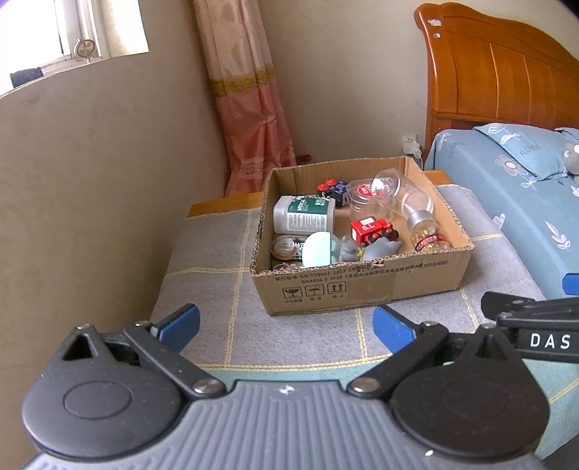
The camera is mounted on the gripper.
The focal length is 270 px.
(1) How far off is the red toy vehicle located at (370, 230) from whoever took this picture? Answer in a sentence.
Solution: The distance from the camera to the red toy vehicle located at (370, 230) is 13.3 inches.
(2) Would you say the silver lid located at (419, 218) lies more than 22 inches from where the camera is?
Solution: No
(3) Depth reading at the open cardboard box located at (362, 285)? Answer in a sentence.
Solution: The depth of the open cardboard box located at (362, 285) is 11.0 inches.
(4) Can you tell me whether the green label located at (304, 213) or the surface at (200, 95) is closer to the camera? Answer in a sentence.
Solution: Between the surface at (200, 95) and the green label located at (304, 213), the nearer to the camera turns out to be the green label located at (304, 213).
